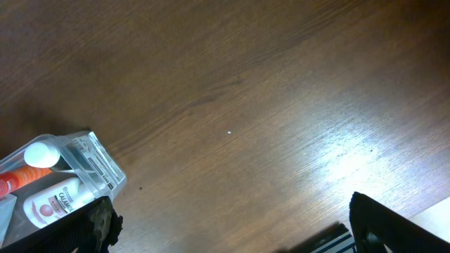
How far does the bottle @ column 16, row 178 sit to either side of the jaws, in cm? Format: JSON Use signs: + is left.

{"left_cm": 27.7}

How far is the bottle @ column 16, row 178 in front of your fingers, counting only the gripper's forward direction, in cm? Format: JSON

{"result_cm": 17.2}

